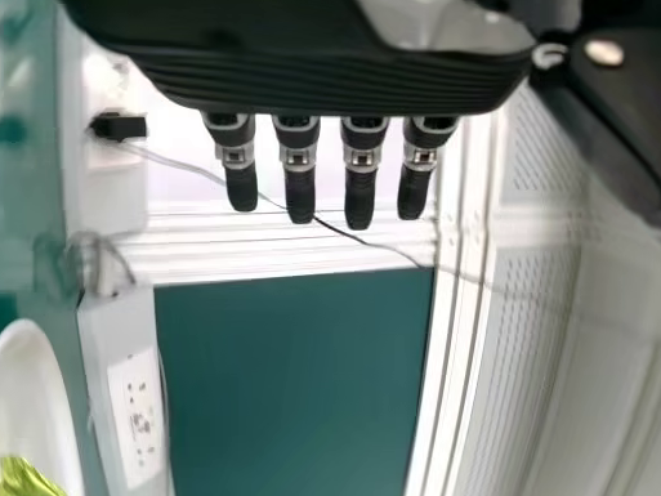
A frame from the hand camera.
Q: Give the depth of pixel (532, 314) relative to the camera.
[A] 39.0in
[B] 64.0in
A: [A] 39.0in
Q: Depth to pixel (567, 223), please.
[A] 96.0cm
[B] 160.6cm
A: [A] 96.0cm
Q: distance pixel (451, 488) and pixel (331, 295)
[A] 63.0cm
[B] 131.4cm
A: [A] 63.0cm
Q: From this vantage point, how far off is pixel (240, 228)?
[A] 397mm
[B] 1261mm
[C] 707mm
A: [C] 707mm
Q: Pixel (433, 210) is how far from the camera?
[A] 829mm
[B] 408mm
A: [A] 829mm
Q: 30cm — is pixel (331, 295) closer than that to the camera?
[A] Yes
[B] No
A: [B] No
